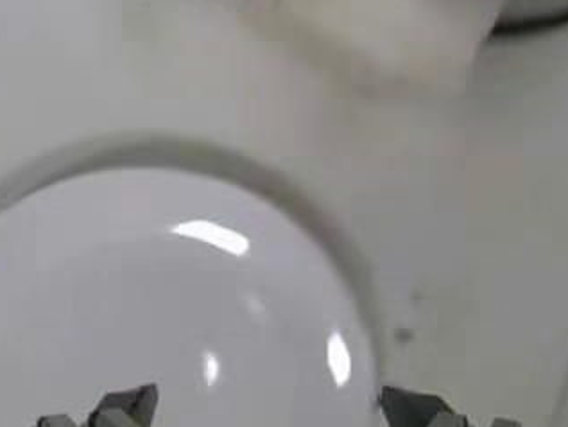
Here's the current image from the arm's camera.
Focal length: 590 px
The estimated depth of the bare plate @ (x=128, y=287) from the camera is 0.382 metres.
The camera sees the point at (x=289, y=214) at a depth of 0.414 metres.
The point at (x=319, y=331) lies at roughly 0.412 metres from the camera.
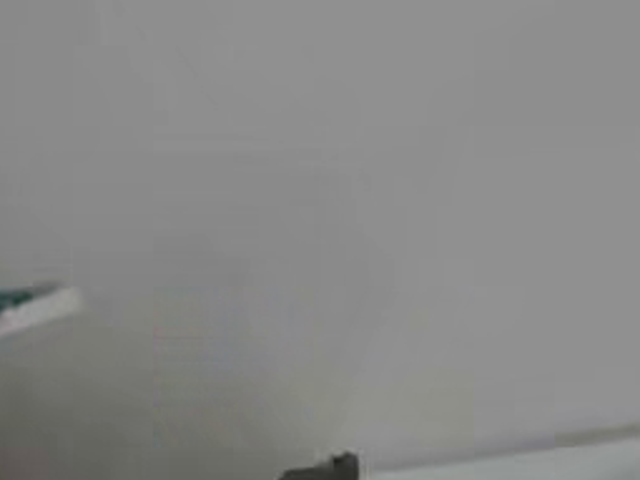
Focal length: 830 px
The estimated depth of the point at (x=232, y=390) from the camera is 0.777 metres.
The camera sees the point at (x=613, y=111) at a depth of 0.628 metres.
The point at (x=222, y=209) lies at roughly 0.755 metres from the camera.
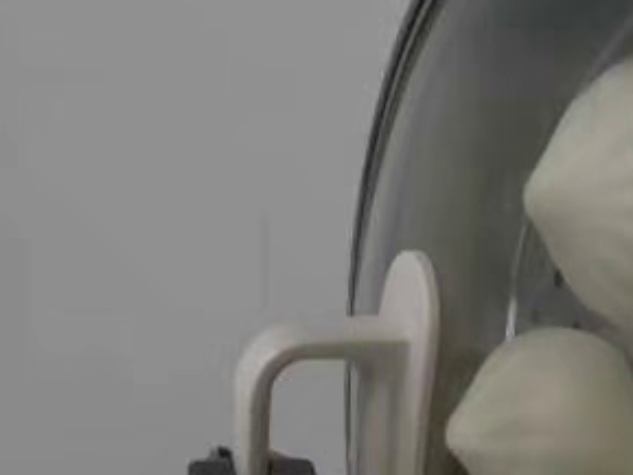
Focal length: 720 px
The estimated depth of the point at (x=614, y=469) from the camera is 0.229 metres.
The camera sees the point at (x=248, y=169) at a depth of 0.478 metres.
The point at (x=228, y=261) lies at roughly 0.476 metres from the camera.
